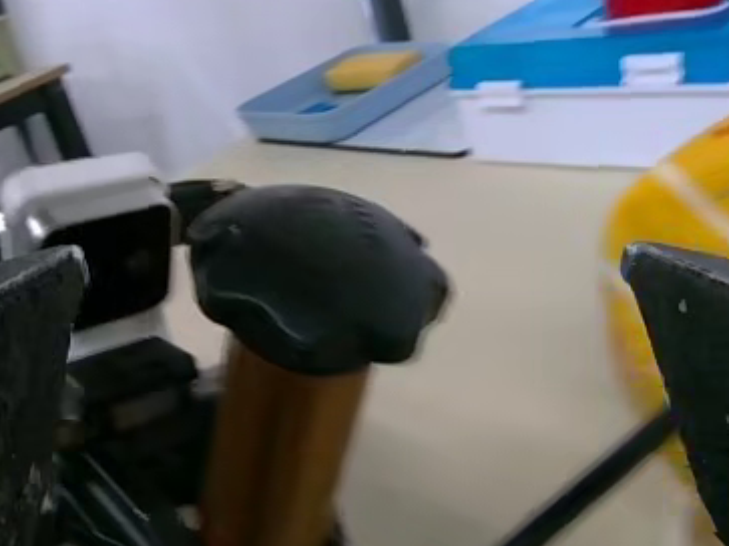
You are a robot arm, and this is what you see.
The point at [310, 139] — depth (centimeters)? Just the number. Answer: 79.6
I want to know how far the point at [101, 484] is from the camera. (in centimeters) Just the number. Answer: 20.2
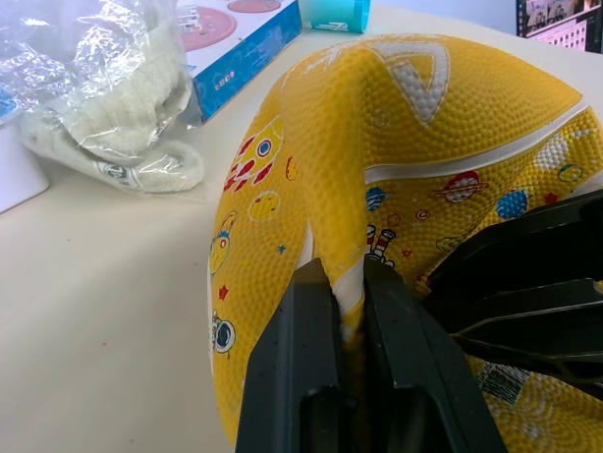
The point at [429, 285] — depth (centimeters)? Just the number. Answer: 12.8
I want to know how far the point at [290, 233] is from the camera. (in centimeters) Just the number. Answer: 10.8
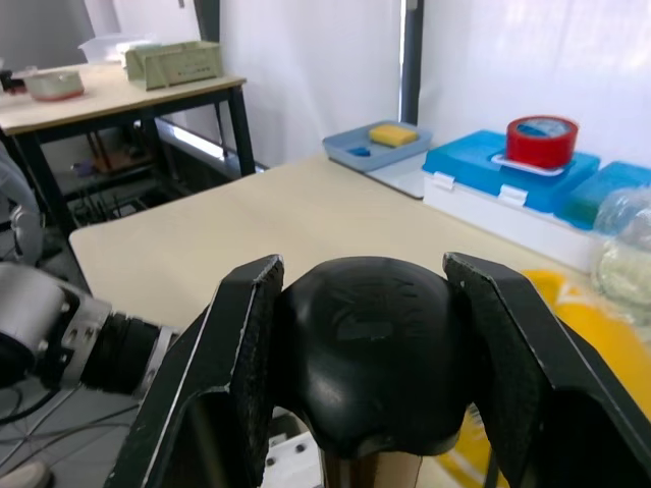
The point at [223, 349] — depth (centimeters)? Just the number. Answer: 6.2
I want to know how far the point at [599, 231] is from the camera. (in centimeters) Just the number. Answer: 47.4
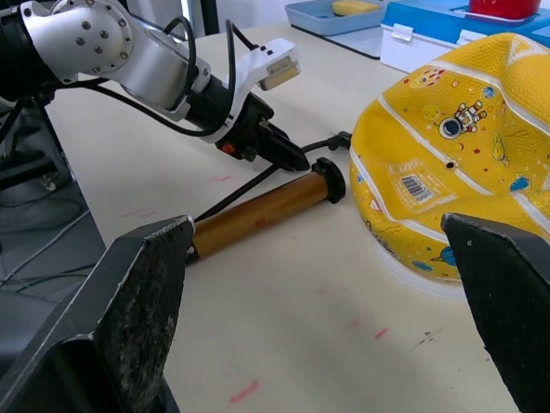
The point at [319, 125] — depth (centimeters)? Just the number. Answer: 46.5
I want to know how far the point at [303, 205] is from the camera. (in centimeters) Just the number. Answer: 33.6
